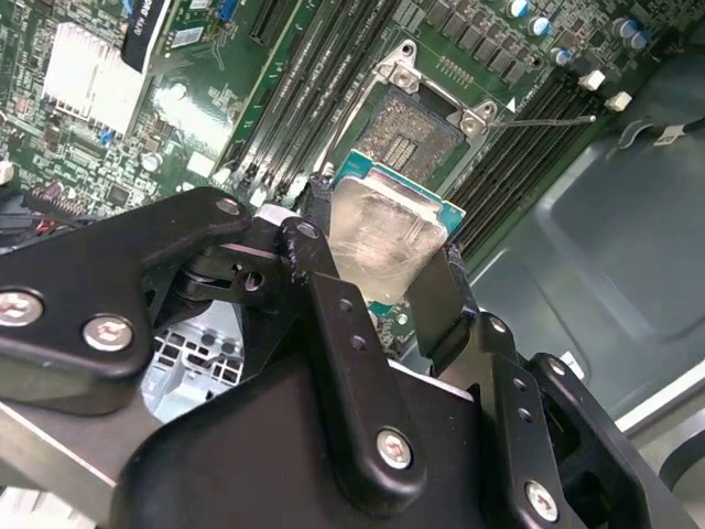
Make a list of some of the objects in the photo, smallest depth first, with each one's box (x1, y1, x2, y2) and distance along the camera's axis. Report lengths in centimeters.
- blue capacitor: [529, 17, 551, 36], 21.3 cm
- blue capacitor: [612, 18, 639, 39], 21.4 cm
- blue capacitor: [626, 31, 649, 51], 21.8 cm
- blue capacitor: [551, 48, 573, 67], 22.0 cm
- metal CPU socket: [352, 87, 465, 184], 24.6 cm
- black RAM slot: [451, 72, 604, 258], 26.1 cm

